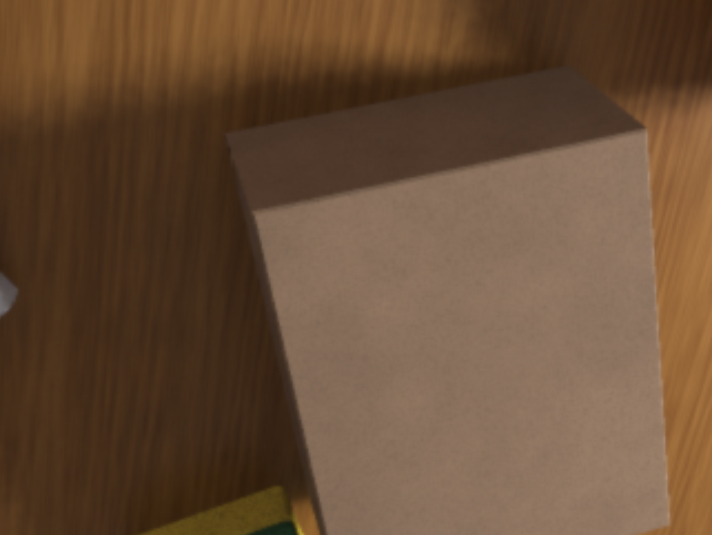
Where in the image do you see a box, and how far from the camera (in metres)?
[462, 327], 0.371 metres

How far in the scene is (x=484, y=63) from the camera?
16.31 inches

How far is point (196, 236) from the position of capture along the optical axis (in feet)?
1.38

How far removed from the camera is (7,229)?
409 millimetres

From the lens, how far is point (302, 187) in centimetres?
35.7

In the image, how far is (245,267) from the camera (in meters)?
0.43
